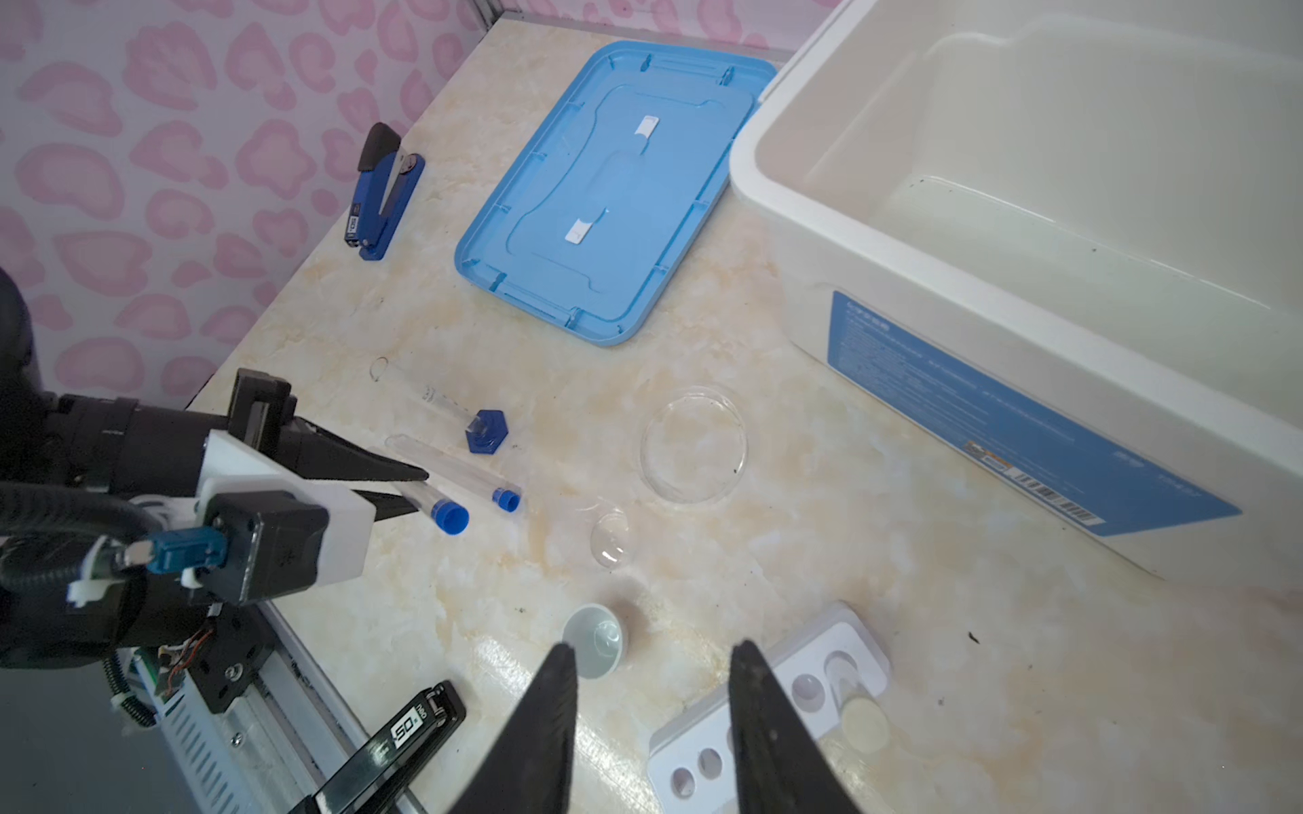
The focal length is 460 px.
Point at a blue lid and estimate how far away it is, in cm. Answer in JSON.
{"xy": [613, 190], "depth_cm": 48.0}
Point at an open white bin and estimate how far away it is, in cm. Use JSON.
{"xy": [988, 367], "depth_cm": 21.1}
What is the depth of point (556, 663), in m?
0.086
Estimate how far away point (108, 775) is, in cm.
40.4
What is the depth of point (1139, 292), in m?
0.315
